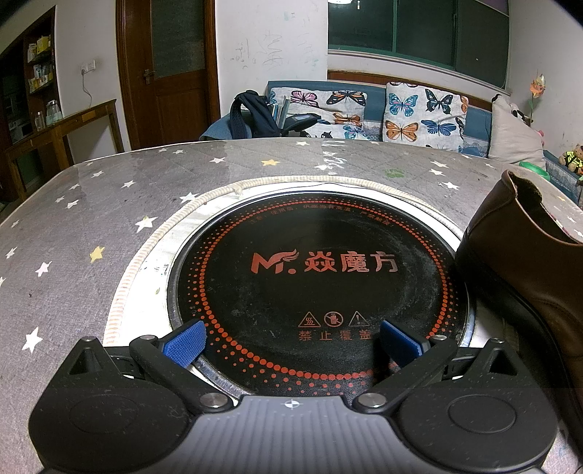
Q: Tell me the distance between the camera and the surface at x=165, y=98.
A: Looks like 6.2 feet.
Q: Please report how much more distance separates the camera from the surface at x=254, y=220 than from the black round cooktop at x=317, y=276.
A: Roughly 0.2 feet farther from the camera.
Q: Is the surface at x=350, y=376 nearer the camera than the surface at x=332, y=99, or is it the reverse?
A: I'd say the surface at x=350, y=376.
